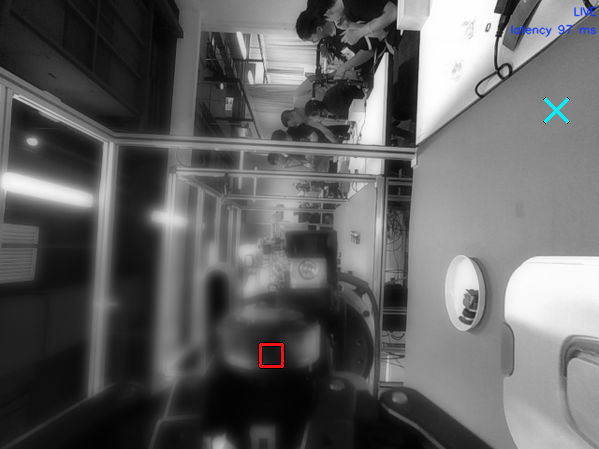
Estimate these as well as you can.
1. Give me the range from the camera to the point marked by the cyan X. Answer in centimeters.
61.1 cm
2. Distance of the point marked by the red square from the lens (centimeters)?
12.2 cm
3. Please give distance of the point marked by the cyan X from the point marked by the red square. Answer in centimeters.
70.3 cm
